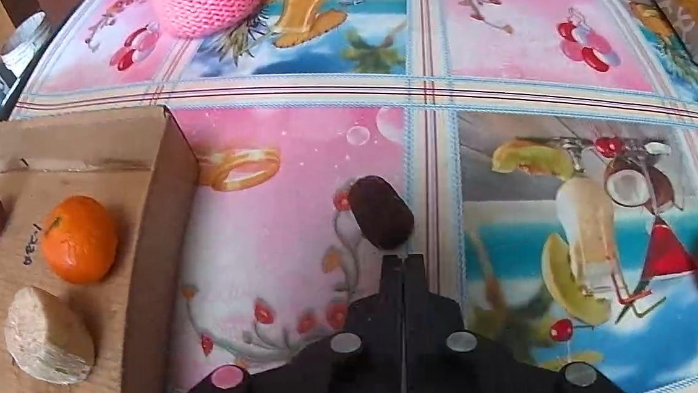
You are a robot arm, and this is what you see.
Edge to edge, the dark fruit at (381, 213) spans 2 cm.
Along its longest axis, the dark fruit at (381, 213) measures 3 cm.
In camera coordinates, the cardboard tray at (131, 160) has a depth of 14 cm.
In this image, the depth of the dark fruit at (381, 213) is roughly 13 cm.
